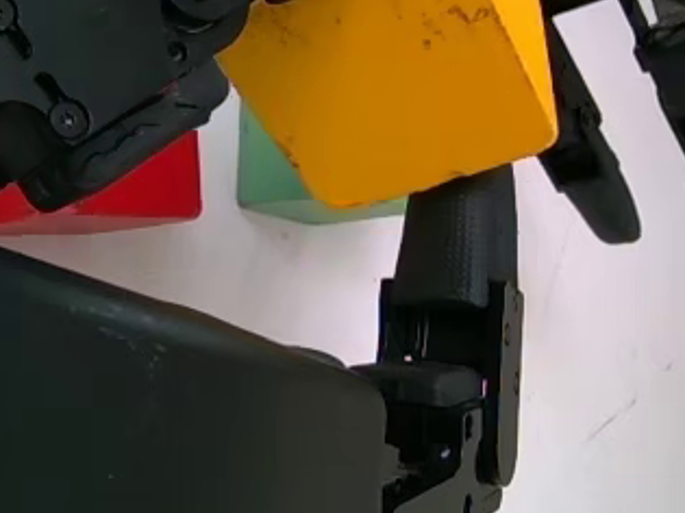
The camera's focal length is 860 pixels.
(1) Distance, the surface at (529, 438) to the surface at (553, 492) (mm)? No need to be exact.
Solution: around 41 millimetres
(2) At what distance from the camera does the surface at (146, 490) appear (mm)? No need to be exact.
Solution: around 70 millimetres
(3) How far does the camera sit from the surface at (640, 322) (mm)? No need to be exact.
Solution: around 647 millimetres
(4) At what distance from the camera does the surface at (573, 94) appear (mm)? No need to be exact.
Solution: around 340 millimetres
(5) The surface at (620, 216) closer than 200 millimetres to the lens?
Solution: nope
